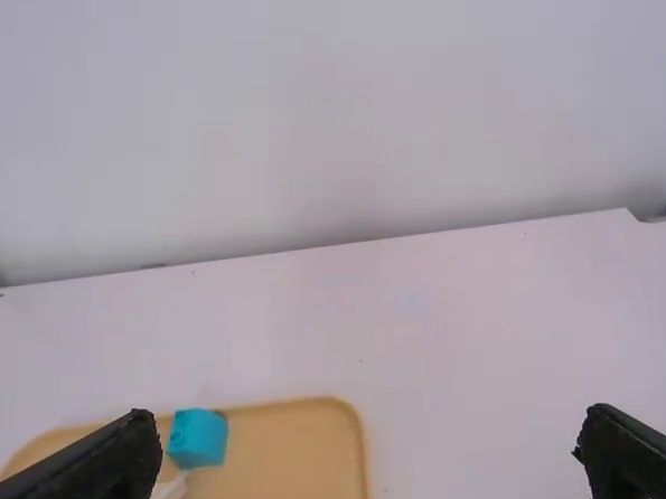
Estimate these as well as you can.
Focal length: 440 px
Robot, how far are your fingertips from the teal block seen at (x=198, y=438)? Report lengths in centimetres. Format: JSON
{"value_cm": 25.7}

